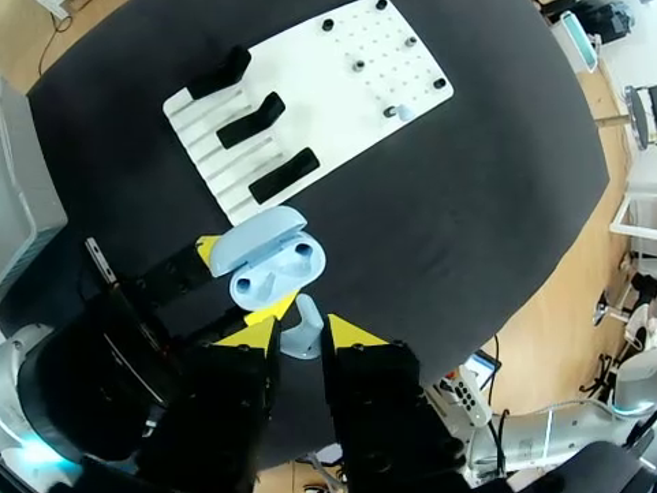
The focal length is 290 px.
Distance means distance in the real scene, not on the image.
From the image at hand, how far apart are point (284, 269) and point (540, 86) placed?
1.595 feet

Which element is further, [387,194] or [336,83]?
[387,194]

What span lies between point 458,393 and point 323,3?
0.668 metres

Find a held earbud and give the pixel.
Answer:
(302, 331)

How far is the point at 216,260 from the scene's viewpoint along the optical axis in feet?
0.389

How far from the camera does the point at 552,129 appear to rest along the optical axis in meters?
0.336

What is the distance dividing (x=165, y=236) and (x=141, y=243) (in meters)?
0.032

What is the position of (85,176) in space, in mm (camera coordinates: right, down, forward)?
(-279, -72, 238)

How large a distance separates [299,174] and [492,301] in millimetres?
316

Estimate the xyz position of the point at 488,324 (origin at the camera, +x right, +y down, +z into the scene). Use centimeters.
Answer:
(23.3, 11.9, 36.7)

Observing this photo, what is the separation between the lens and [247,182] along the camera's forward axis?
268 mm

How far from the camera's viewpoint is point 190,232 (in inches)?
10.80

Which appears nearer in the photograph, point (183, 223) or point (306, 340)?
point (306, 340)

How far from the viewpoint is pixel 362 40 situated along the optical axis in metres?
0.259

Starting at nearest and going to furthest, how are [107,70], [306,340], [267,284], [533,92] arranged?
[306,340], [267,284], [107,70], [533,92]

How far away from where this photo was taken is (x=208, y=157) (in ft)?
0.840

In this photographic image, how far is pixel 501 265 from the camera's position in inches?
13.87

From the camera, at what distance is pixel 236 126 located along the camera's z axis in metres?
0.236
